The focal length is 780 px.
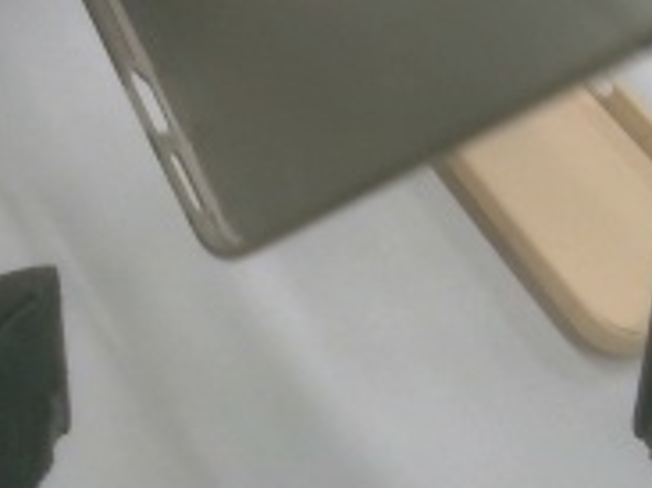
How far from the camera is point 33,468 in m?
0.087

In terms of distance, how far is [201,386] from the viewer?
0.676 feet

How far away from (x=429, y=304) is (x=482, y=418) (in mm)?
37

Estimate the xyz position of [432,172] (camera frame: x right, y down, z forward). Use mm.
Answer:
(36, -24, 266)

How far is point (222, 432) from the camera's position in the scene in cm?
19.9

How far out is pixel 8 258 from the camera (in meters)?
0.217

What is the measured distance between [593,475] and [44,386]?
0.552 feet

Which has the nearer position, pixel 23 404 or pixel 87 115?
pixel 23 404

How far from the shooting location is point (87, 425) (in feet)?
0.636

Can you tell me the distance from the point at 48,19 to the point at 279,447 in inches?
6.94

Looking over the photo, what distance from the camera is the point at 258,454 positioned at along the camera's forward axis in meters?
0.198

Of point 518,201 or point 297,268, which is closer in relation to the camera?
point 297,268

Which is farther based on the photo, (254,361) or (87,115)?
(87,115)

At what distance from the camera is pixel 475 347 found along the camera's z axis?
0.752 ft

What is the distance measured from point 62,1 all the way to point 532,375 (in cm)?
20.9

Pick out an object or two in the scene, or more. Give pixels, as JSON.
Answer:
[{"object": "case", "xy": [422, 26]}]

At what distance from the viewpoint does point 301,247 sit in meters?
0.238

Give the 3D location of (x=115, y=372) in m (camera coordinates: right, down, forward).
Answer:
(-0.056, 0.034, 0.203)
